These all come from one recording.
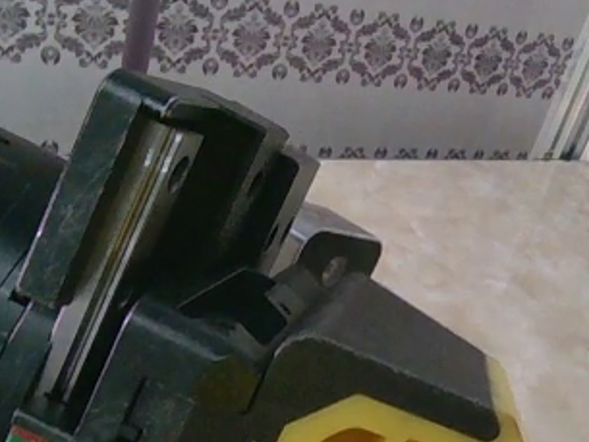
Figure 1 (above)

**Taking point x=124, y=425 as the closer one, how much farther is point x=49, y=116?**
52.2 cm.

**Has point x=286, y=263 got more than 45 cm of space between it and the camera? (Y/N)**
N.

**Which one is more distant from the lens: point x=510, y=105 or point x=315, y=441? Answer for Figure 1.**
Point x=510, y=105.

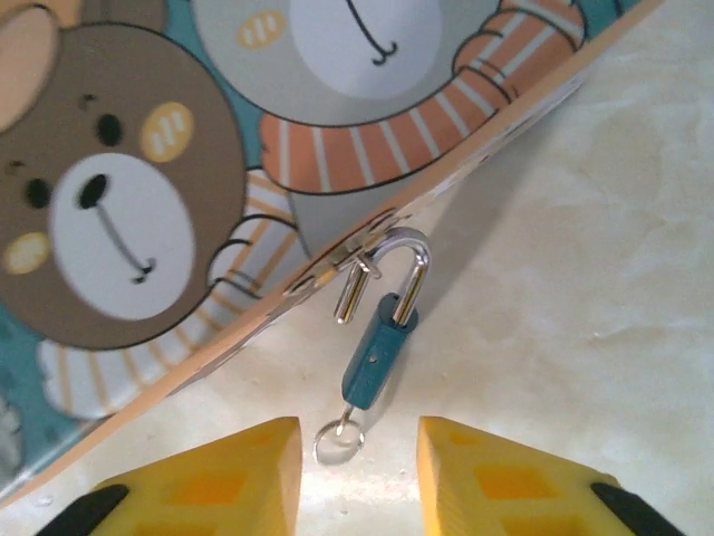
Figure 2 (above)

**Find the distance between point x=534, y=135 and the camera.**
12.6 cm.

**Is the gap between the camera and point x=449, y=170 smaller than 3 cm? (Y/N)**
N.

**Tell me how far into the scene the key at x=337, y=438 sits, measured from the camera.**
13.7 cm.

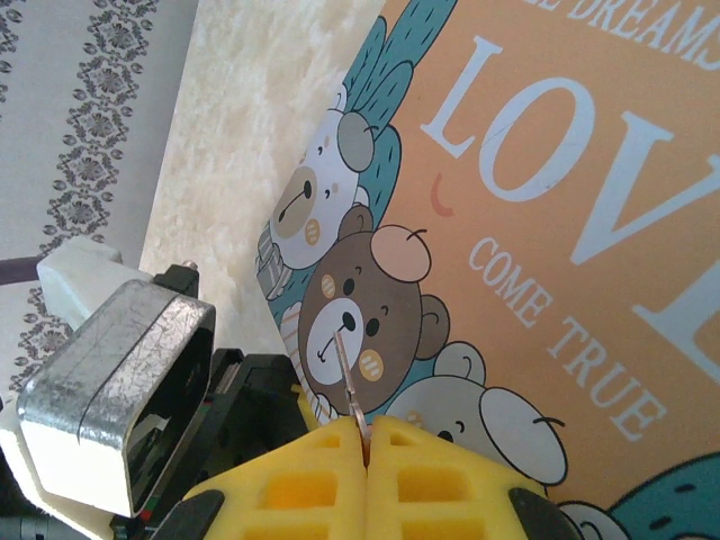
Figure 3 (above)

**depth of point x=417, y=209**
10.6 cm.

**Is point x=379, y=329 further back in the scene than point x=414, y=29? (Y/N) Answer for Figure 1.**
N.

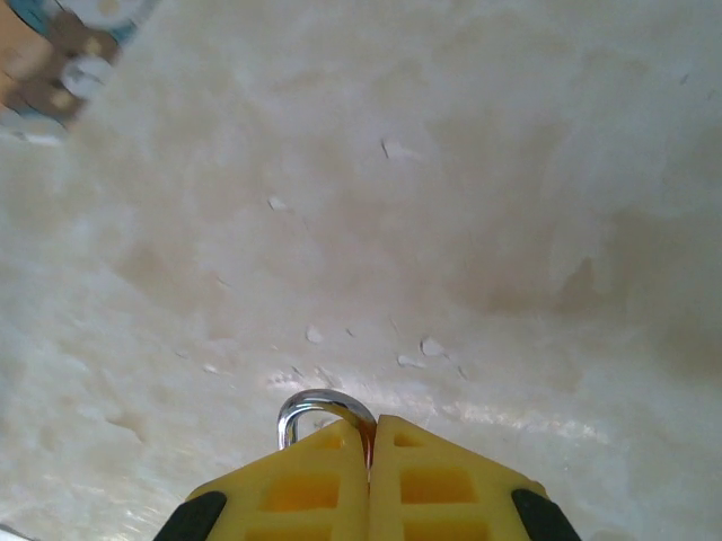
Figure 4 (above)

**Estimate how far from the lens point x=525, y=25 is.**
14.1 cm.

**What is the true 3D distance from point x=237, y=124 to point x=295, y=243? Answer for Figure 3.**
28.9 cm.

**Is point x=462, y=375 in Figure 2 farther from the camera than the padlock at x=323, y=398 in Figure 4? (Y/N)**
Y.

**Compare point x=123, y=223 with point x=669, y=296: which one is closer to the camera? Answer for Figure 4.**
Point x=669, y=296.

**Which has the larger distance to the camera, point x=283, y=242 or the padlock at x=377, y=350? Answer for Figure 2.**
The padlock at x=377, y=350.

